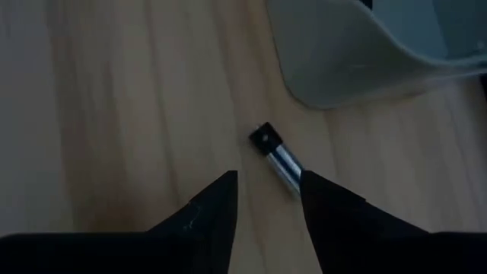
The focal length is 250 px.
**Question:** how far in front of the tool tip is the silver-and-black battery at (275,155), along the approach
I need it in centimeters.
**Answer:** ~3.0 cm

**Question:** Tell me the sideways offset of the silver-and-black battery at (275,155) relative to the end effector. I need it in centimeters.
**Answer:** Right by 0.7 cm

